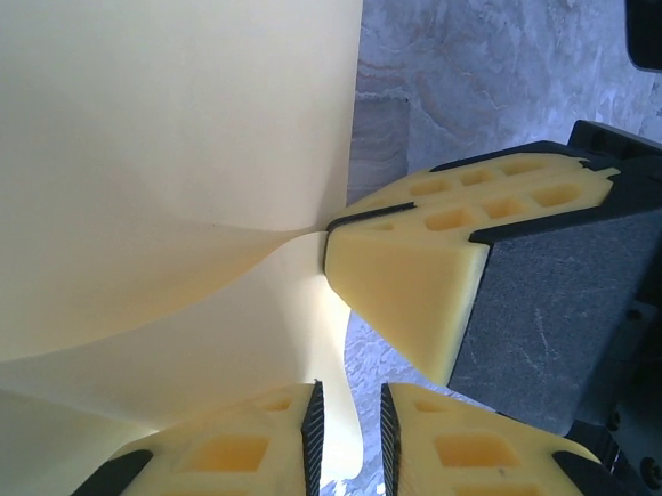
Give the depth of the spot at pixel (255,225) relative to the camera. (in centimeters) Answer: About 9.5 centimetres.
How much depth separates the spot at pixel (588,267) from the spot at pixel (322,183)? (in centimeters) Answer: My estimate is 2.4 centimetres.
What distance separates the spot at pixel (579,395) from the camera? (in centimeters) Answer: Close to 9.7 centimetres.
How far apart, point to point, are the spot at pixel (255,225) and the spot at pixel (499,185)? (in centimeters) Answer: ~5.8 centimetres
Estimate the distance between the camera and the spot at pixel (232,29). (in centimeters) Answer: About 7.7 centimetres from the camera.
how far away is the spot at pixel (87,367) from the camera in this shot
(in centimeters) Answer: Its depth is about 7.6 centimetres.
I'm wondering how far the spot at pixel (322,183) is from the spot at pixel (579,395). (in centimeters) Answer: roughly 7.5 centimetres
